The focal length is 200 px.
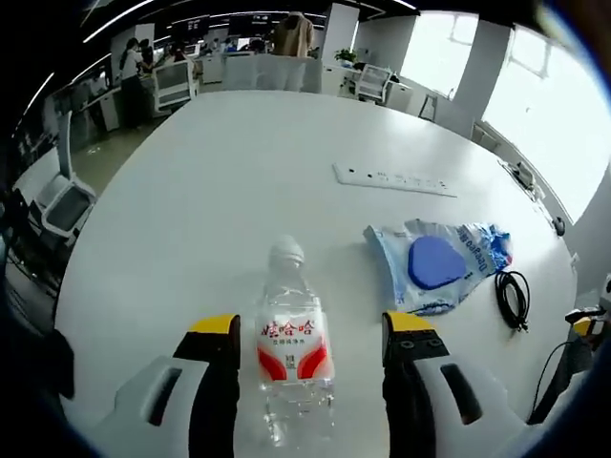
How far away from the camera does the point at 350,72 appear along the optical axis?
2403 mm

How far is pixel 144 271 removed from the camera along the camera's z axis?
167mm

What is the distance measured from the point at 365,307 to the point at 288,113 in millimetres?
509

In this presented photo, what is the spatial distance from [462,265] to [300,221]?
0.241m

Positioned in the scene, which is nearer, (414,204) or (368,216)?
(368,216)

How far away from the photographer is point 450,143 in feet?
2.125

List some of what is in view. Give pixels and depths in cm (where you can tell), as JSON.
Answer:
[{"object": "white table", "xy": [209, 191], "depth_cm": 25.8}, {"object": "blue disc", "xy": [434, 267], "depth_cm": 21.7}, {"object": "white power strip", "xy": [393, 179], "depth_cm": 34.7}, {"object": "clear water bottle", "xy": [294, 355]}, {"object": "black cable", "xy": [514, 298]}]

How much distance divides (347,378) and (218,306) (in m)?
0.136

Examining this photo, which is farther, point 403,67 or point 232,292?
point 403,67

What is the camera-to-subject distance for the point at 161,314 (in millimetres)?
145

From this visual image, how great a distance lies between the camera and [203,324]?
8.6cm

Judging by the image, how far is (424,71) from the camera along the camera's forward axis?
2.379 meters

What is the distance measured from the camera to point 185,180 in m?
0.266

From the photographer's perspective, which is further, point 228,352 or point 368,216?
point 368,216

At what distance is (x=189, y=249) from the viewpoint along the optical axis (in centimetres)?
19.8

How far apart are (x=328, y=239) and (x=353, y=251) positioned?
0.032 meters

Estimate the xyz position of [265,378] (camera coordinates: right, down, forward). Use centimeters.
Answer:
(-2.8, 9.4, 9.7)

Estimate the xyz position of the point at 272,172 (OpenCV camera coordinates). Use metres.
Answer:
(-0.061, -0.086, 0.304)
